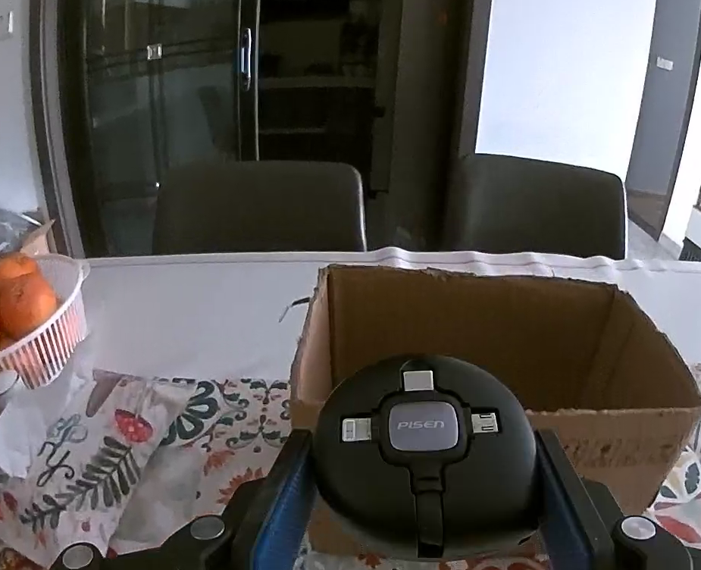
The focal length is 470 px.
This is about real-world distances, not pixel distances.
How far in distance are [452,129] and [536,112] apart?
294mm

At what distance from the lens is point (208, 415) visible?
1.349 ft

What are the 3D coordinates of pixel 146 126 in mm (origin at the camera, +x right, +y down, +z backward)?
(-743, -570, -1495)

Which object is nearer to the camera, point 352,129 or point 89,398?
point 89,398

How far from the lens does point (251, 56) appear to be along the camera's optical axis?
4.512 feet

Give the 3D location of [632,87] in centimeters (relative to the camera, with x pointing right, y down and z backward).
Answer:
(94.3, -71.6, -129.9)

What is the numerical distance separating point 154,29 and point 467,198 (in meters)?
1.244

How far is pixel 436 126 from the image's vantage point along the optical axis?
160.0cm

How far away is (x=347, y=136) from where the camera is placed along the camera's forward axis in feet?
5.493

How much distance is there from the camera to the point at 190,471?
352 mm

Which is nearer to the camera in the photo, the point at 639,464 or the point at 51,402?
the point at 639,464

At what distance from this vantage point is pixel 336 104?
1.617m

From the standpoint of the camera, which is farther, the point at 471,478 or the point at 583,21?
the point at 583,21

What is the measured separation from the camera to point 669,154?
301.0 cm

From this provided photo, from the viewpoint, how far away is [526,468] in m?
0.088

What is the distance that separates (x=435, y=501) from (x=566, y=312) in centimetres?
28.4

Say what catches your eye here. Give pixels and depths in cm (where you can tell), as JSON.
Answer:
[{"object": "cardboard box", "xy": [586, 337], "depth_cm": 33.5}, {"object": "black cable hub", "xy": [425, 466]}]

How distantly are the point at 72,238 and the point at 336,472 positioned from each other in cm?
188.3
